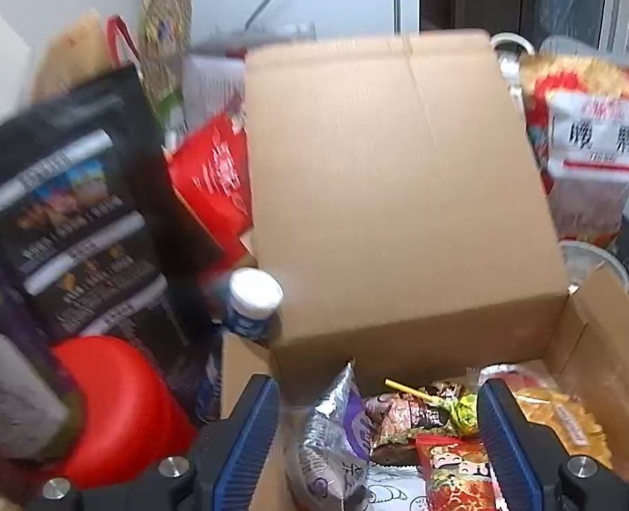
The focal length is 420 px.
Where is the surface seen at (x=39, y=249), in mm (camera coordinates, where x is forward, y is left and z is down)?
(211, 164, -5)

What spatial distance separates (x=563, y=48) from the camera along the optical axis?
64.2 cm

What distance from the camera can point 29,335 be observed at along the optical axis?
141 mm

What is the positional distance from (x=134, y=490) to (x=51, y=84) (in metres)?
0.248

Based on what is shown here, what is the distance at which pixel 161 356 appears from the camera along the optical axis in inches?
11.22

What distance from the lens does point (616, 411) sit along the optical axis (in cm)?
22.9

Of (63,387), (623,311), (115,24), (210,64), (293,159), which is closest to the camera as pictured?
(63,387)

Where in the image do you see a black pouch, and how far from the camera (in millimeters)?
[81, 215], 223 millimeters

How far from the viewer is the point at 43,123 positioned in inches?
7.73

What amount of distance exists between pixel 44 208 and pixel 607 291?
37.2cm

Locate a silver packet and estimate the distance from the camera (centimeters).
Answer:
(331,448), 23.3 centimeters

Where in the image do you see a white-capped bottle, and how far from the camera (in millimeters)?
(254, 304), 254 millimeters

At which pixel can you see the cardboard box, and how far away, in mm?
[403,195], 303 mm

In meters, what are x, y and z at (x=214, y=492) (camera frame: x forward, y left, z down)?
(0.075, 0.022, 0.048)

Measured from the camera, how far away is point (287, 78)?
0.334 meters

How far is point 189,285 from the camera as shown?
0.293 meters

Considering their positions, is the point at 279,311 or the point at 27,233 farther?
the point at 279,311

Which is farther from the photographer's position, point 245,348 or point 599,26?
point 599,26

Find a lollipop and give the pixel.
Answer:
(455, 411)

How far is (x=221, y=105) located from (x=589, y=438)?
0.455 meters

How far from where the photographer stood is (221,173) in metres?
0.408

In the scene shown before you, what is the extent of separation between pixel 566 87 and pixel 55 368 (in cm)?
45.4

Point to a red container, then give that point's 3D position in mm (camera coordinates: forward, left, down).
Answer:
[119,414], at (178, 97, 74)
